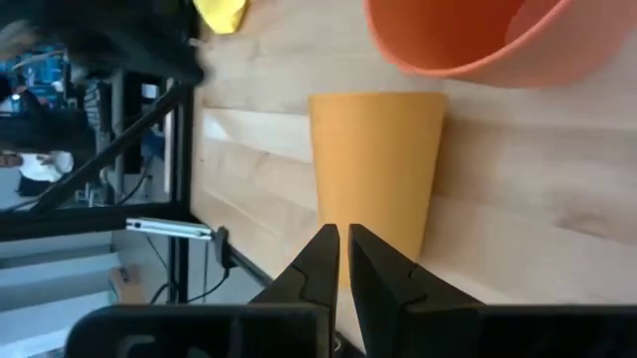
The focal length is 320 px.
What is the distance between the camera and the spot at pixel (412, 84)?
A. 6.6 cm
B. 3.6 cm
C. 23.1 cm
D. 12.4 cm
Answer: C
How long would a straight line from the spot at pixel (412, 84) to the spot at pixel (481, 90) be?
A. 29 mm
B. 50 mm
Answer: B
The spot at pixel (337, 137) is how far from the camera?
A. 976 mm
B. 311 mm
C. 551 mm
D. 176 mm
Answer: D
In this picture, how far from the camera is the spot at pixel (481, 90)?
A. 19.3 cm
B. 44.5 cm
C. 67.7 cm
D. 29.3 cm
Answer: A
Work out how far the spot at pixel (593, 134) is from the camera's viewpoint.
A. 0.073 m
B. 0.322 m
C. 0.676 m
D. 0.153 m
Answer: D
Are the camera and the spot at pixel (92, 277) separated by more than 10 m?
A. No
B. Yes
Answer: A
